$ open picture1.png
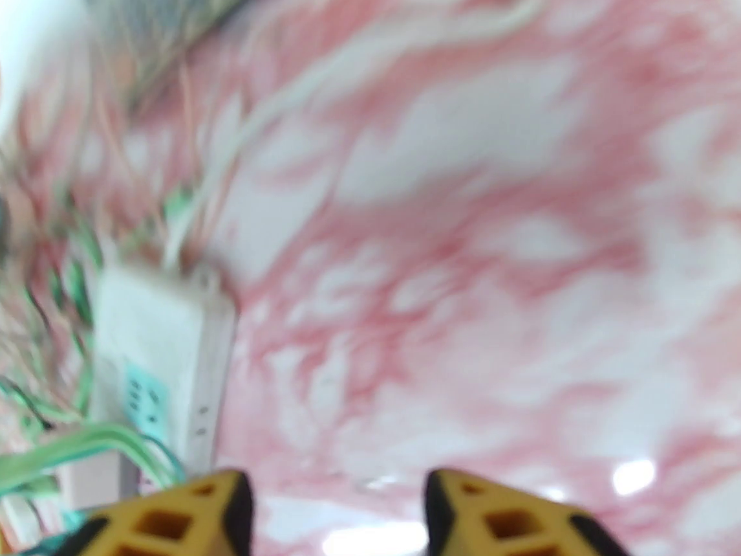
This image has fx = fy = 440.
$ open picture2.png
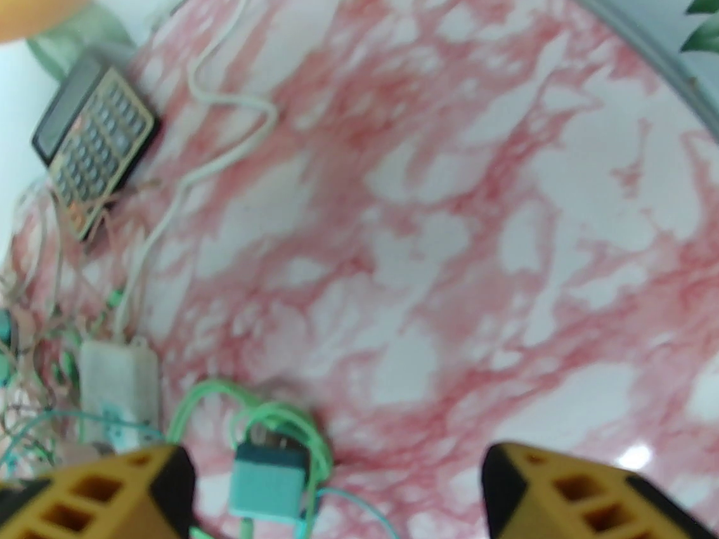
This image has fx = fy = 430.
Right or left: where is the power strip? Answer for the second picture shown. Left
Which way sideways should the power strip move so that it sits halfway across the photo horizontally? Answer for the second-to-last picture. Right
